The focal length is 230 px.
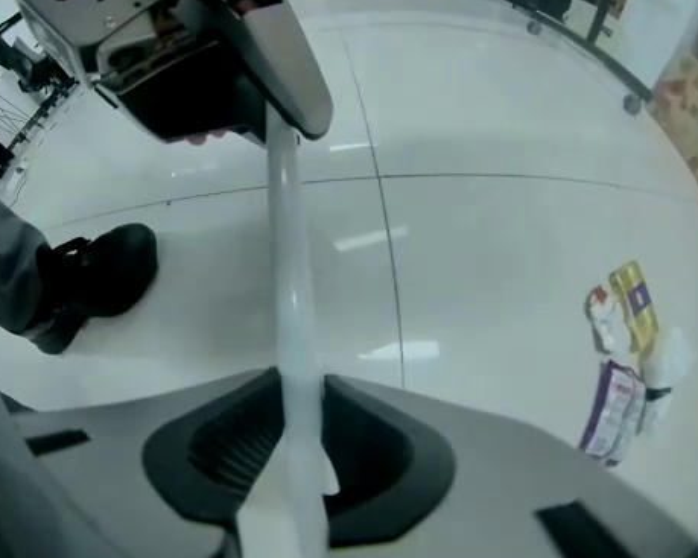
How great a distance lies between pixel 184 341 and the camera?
0.601ft

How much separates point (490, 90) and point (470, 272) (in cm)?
35.3

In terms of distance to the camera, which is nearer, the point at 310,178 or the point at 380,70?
the point at 310,178

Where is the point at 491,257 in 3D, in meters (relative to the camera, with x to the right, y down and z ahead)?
(0.135, -0.017, 0.205)

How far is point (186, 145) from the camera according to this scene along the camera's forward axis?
270 mm

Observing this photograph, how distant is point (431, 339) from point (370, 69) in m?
0.442

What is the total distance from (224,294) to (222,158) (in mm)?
195

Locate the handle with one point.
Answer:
(291, 260)

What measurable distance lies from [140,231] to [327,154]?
0.778ft

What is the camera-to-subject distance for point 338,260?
0.679ft

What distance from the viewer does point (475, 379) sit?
175mm

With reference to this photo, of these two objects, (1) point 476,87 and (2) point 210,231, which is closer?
(2) point 210,231

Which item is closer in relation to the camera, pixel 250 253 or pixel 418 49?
pixel 250 253

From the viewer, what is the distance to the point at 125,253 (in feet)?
0.559

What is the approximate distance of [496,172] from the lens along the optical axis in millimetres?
236

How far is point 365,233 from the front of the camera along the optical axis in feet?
0.706

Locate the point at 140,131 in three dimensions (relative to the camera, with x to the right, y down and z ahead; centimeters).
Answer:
(-43.4, -30.9, 30.0)

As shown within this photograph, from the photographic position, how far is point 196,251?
0.212m
